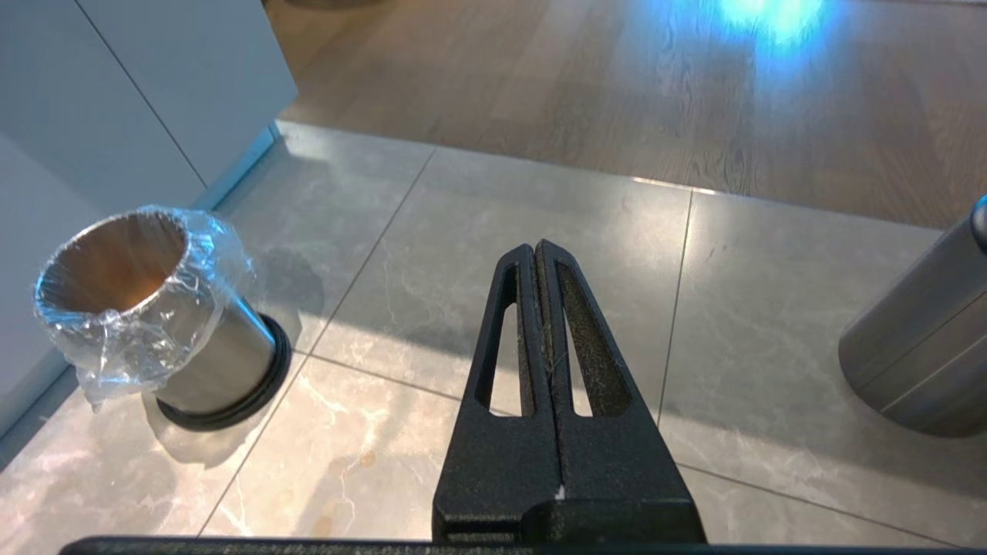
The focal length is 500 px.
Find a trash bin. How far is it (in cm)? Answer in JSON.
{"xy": [156, 328], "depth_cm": 60.1}
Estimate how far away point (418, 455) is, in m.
0.744
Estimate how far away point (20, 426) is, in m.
0.805
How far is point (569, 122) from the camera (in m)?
1.190
